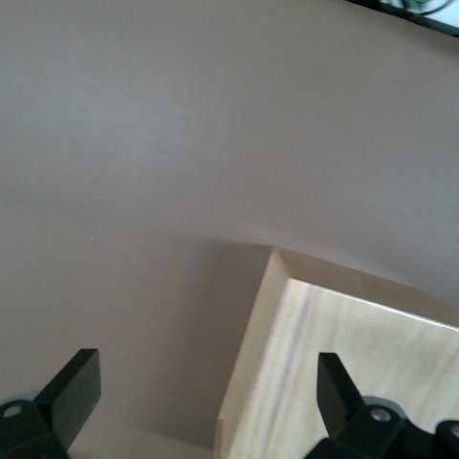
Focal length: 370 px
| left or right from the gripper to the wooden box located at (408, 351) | Right |
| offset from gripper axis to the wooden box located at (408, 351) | Right: 0.222 m, then down: 0.103 m |
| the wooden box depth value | 0.442 m |
